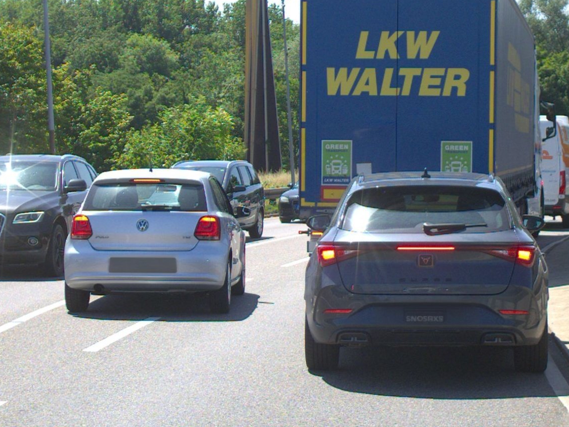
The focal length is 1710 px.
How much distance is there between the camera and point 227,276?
16751 millimetres

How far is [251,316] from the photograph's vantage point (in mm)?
16873

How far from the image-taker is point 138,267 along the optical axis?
1661cm

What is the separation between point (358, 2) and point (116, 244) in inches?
266

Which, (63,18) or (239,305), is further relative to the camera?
(63,18)

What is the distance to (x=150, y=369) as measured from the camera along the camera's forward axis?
1249cm

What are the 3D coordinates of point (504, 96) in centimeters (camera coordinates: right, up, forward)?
(277, 146, 2162)

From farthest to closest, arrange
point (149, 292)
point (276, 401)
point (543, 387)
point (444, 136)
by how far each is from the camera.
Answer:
point (444, 136)
point (149, 292)
point (543, 387)
point (276, 401)

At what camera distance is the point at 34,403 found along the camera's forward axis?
427 inches

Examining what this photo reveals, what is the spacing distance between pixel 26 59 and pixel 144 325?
3112 cm

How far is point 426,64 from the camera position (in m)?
22.0

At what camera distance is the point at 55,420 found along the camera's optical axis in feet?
33.2

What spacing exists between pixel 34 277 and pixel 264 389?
444 inches

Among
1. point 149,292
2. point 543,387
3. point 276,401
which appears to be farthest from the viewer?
point 149,292

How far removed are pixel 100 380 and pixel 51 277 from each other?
1077 cm

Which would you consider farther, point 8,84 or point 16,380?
point 8,84

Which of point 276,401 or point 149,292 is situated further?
point 149,292

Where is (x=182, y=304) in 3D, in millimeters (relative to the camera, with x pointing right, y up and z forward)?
(-1005, -889, 16905)

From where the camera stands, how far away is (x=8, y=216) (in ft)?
73.8

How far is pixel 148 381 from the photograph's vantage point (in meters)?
12.0

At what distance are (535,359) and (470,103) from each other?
1029 cm

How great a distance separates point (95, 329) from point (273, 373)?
3375 millimetres

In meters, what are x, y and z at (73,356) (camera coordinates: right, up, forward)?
(-1.63, -1.10, 13.25)
